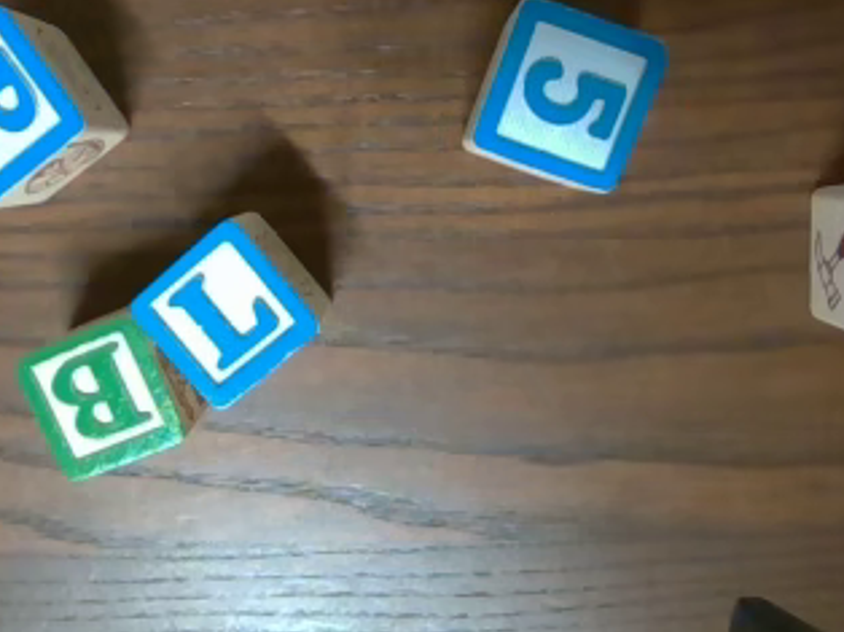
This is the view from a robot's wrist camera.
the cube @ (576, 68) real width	3.1cm.
